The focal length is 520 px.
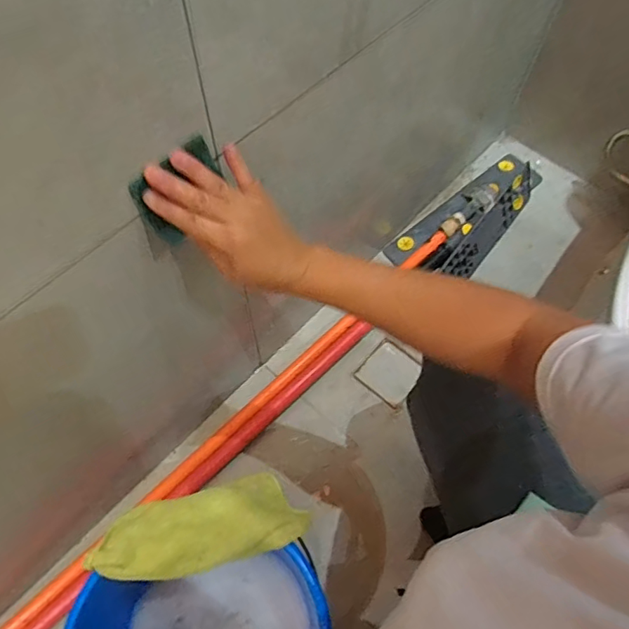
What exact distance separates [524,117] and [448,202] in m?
0.258

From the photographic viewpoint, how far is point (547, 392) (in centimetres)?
33.9

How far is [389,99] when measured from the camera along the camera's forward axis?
65.5cm

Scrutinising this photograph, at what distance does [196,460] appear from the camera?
2.579ft

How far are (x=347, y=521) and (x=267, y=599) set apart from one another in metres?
0.177

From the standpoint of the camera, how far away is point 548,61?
99.8cm

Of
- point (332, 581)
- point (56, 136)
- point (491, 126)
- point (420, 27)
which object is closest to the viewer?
point (56, 136)

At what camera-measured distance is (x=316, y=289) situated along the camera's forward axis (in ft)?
1.497

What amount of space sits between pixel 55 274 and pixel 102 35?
0.176m

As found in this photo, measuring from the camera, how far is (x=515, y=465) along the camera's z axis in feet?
1.652

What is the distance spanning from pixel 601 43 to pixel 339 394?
77.2 cm

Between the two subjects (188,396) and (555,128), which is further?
(555,128)

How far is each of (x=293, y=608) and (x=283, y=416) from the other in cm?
29.8

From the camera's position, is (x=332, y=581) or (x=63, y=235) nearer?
(x=63, y=235)

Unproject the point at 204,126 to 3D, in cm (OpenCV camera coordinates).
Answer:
(-8.9, -15.3, 42.1)

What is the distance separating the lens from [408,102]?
2.321 ft

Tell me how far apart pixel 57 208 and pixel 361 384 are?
63.0cm

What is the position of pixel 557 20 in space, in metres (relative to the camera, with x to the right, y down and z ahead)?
(0.440, -0.532, 0.935)

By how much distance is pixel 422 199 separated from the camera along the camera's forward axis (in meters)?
1.025

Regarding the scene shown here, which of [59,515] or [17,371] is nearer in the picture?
[17,371]

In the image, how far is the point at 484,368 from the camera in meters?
0.424

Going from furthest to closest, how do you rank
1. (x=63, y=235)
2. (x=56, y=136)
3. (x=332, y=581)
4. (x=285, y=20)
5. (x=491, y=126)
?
(x=491, y=126), (x=332, y=581), (x=285, y=20), (x=63, y=235), (x=56, y=136)

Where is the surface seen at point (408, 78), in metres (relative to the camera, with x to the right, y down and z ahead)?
(0.120, -0.300, 0.658)
